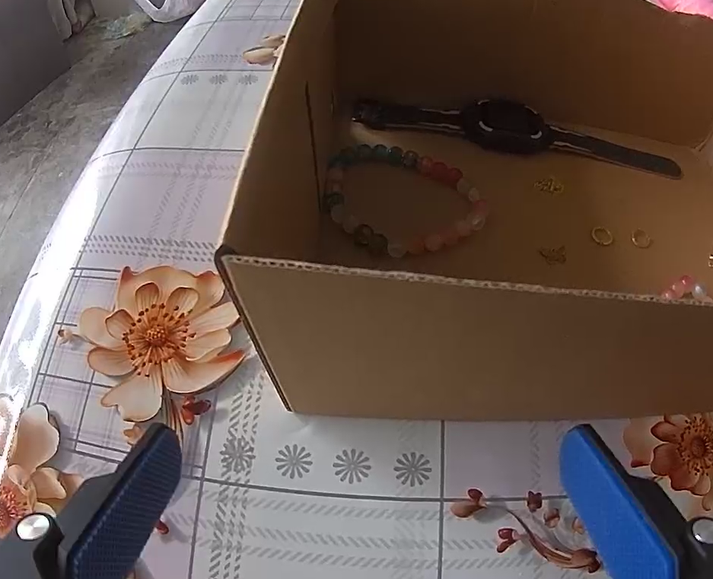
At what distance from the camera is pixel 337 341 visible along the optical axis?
5.07 inches

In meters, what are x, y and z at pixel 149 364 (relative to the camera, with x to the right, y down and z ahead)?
(-0.098, 0.035, 0.203)

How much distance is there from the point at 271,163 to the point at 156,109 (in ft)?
0.78

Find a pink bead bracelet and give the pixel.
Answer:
[686,290]

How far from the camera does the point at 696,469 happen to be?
170 millimetres

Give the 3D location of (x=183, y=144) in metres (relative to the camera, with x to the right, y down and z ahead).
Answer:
(-0.114, -0.096, 0.284)

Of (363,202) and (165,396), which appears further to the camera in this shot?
(363,202)

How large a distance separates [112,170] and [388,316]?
0.813 feet

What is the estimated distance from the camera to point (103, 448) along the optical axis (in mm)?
180

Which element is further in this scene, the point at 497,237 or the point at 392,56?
the point at 392,56

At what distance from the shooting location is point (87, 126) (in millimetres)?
1055

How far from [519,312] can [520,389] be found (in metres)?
0.06

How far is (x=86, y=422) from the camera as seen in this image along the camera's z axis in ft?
0.61

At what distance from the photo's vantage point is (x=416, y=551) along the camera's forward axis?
163 millimetres

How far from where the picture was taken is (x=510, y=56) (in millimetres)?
259

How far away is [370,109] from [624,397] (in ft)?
0.75

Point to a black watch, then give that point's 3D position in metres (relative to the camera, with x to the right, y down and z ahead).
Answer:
(504, 129), at (0.091, -0.100, 0.268)

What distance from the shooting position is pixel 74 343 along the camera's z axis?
0.21 metres

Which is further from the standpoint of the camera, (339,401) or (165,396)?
(165,396)

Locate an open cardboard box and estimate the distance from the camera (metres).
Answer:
(517,353), 0.128 metres
